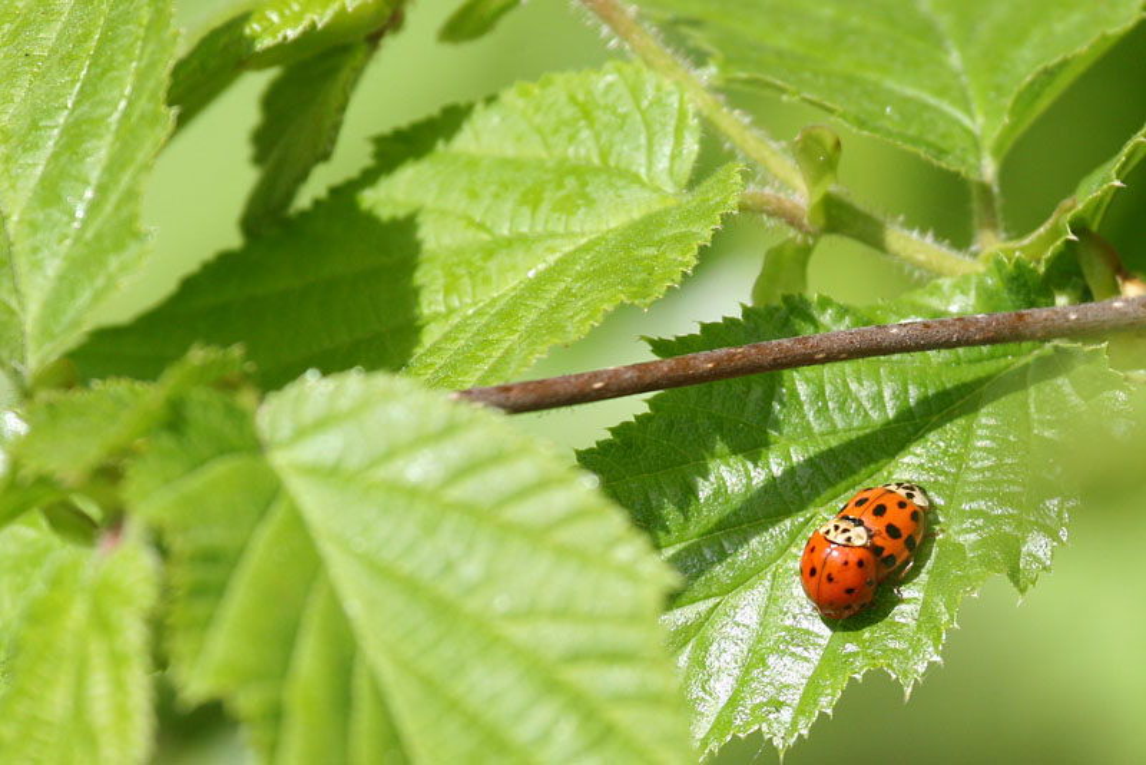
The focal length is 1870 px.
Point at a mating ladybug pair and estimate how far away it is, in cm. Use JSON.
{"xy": [863, 547], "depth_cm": 10.9}
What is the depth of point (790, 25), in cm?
14.6
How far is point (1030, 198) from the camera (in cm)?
16.7
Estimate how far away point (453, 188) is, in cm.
13.3
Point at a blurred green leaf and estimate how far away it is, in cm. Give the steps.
Location: (459, 242)
Edges: (86, 374), (734, 168)
Size in pixels = sqrt((734 - 86)^2 + (374 - 168)^2) = 680 px
True size: about 4.7 cm
Distance = focal length * true size / size in pixels = 1870 * 4.7 / 680 = 12.9 cm
